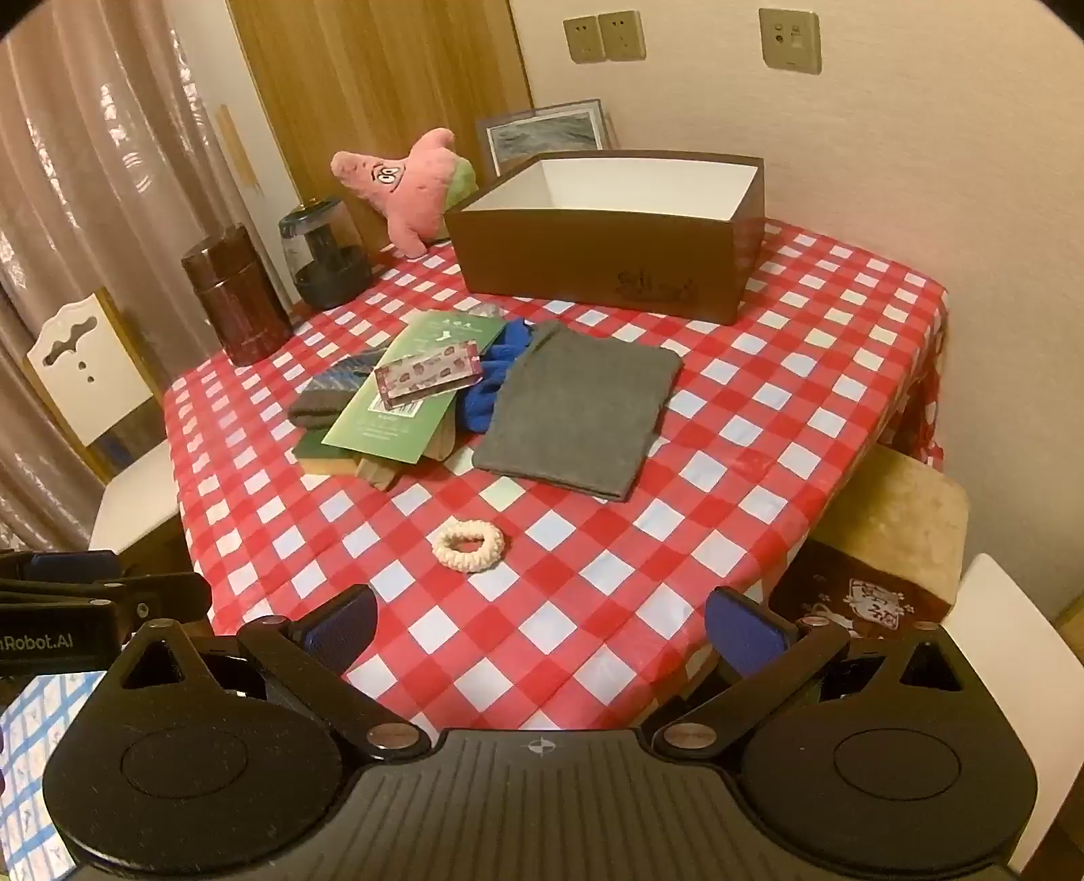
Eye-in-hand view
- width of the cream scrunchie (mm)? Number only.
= 52
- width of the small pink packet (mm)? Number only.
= 37
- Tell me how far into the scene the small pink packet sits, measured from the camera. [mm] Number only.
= 416
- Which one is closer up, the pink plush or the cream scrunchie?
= cream scrunchie
